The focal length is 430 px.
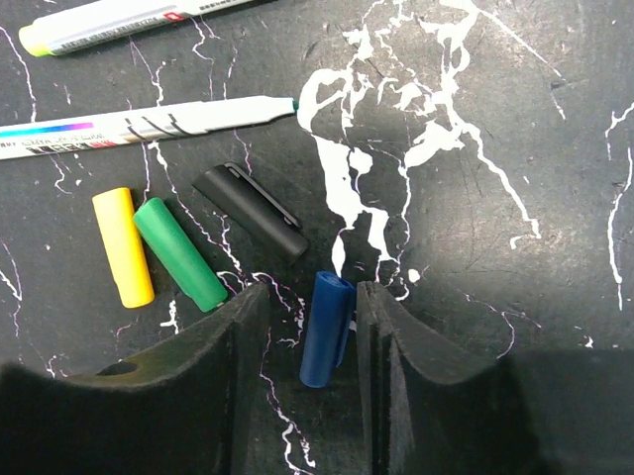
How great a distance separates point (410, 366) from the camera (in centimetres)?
7.2

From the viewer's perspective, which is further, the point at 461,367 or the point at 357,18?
the point at 357,18

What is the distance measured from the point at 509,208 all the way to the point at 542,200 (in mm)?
10

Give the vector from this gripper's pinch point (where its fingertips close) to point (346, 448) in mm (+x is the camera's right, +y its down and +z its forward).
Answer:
(13, 65, 19)

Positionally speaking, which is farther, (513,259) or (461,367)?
(513,259)

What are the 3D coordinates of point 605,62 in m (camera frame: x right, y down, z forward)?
(0.086, -0.052, 0.124)

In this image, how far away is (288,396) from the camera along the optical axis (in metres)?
0.17

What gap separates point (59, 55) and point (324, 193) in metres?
0.10

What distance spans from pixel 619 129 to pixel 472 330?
80 mm

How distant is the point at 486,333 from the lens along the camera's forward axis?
14.9 centimetres

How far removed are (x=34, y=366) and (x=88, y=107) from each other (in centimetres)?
10.8

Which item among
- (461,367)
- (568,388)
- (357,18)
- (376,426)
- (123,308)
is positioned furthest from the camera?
(123,308)

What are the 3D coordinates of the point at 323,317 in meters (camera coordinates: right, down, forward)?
(0.002, 0.027, 0.148)

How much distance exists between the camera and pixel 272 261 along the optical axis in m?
0.15

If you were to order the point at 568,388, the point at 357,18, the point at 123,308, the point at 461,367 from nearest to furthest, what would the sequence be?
the point at 568,388, the point at 461,367, the point at 357,18, the point at 123,308

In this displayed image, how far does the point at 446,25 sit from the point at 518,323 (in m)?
0.10

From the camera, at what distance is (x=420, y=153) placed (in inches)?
5.41

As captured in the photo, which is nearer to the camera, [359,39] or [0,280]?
[359,39]

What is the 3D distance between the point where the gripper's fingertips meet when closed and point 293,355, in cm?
2.9

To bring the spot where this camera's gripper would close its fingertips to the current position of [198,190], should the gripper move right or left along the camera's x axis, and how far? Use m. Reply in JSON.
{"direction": "left", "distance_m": 0.037}

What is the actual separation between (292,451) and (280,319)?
5.8cm

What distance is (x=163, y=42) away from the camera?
140 millimetres

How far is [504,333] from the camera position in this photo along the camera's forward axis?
0.486 feet

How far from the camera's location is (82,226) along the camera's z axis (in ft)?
0.53

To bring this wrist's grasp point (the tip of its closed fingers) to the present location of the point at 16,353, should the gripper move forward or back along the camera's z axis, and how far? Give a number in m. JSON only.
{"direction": "forward", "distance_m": 0.029}

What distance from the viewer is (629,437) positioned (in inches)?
1.16

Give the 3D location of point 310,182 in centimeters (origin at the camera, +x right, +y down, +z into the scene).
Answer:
(-0.2, -1.8, 14.5)
